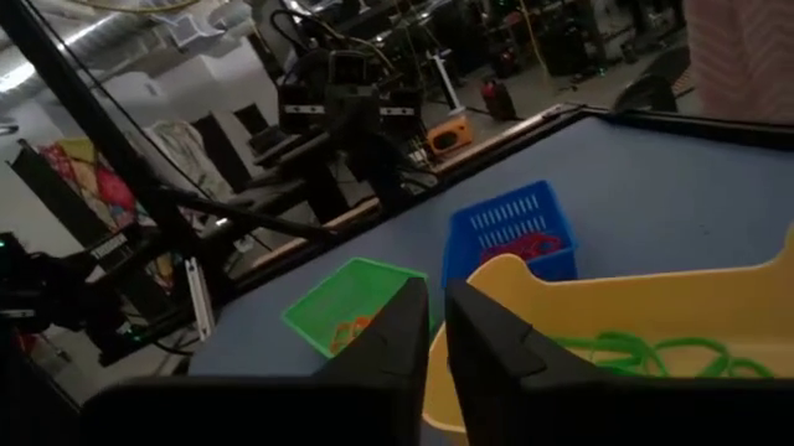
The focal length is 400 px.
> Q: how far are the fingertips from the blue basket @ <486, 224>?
approximately 0.357 meters
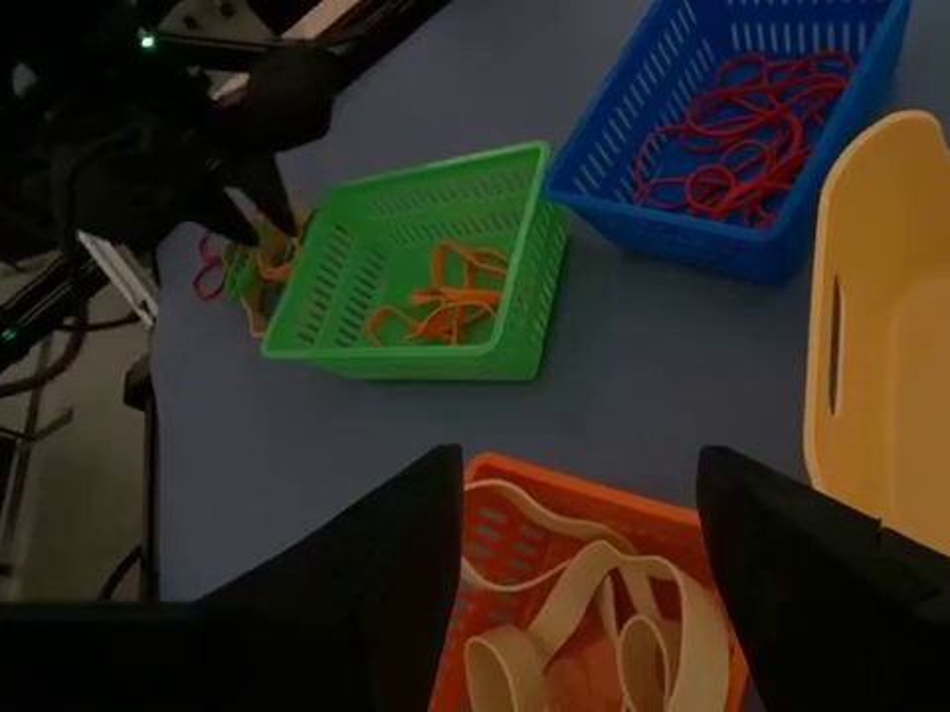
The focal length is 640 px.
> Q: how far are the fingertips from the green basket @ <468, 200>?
approximately 0.264 meters
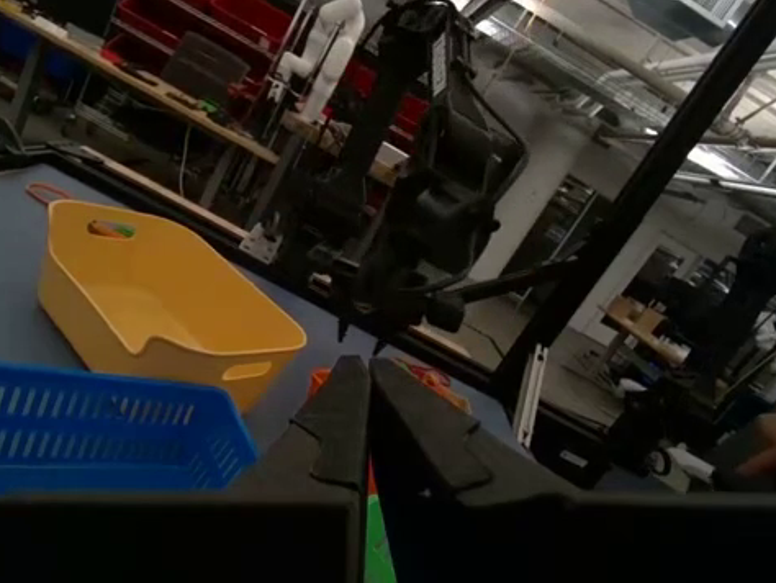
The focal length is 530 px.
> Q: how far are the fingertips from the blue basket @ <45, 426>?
approximately 0.247 meters
